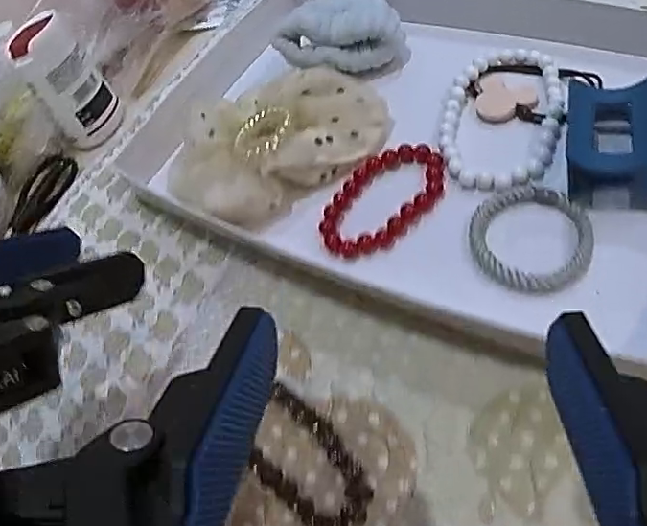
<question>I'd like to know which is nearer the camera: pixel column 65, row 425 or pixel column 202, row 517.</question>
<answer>In this photo, of pixel column 65, row 425 and pixel column 202, row 517, the one closer to the camera is pixel column 202, row 517.</answer>
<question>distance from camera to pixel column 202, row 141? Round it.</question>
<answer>In this image, the depth of pixel column 202, row 141 is roughly 34 cm.</answer>
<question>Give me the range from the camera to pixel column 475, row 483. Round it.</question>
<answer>The estimated depth of pixel column 475, row 483 from the camera is 22 cm.</answer>
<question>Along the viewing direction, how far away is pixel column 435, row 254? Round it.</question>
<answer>Looking through the camera, pixel column 435, row 254 is about 28 cm away.</answer>
